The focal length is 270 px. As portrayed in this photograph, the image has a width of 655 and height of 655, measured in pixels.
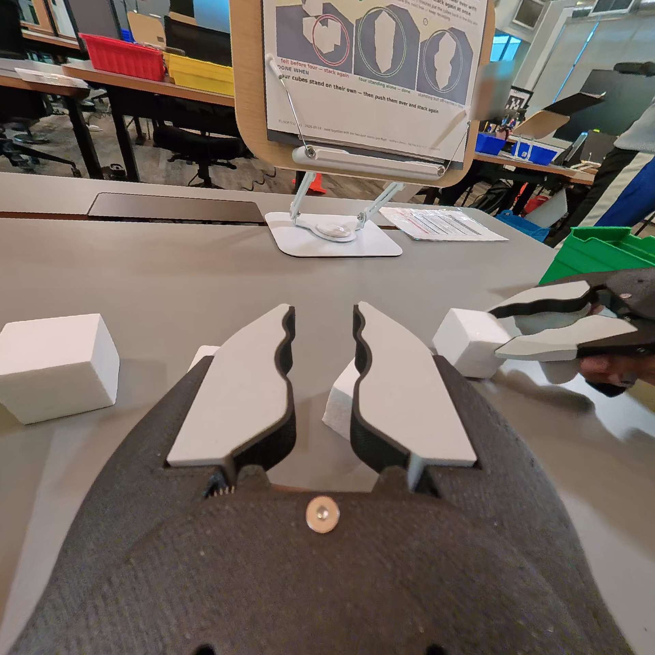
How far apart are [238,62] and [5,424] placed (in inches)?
14.50

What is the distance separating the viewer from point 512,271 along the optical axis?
1.742 feet

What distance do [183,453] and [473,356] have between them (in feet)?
0.86

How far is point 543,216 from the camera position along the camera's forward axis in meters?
2.75

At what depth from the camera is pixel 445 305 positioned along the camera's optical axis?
390 millimetres

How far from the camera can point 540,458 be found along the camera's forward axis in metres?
0.23

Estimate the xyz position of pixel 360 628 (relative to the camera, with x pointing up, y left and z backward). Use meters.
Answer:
(-0.042, -0.005, -0.038)

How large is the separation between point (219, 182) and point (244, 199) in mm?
2609

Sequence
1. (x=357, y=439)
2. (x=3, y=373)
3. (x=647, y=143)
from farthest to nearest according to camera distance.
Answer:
(x=647, y=143) → (x=3, y=373) → (x=357, y=439)

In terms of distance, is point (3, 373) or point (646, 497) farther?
point (646, 497)

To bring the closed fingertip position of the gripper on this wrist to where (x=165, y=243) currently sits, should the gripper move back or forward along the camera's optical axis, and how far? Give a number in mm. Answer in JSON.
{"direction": "forward", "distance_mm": 232}

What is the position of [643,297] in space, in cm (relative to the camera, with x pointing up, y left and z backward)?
(2.4, -25.6, -22.2)

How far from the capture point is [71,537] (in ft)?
0.17

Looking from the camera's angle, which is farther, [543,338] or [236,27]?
[236,27]

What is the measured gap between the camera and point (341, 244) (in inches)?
18.64

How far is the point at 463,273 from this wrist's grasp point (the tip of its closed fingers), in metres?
0.42

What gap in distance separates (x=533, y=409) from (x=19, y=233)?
24.09 inches

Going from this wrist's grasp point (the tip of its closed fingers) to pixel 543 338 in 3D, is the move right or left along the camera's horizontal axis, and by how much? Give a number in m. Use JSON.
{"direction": "right", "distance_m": 0.186}

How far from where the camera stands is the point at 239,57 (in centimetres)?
27.9

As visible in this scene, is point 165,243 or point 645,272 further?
point 165,243

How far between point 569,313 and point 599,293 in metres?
0.03

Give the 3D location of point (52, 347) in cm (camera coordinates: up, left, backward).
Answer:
(-1.2, 17.0, -17.0)

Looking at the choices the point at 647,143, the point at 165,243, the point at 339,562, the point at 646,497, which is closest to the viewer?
the point at 339,562

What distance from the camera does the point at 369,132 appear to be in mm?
338

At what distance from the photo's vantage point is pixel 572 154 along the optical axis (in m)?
3.50

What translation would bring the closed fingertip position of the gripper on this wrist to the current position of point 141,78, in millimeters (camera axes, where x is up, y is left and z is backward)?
(1091, 822, -1074)

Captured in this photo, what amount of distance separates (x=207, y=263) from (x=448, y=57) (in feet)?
1.33
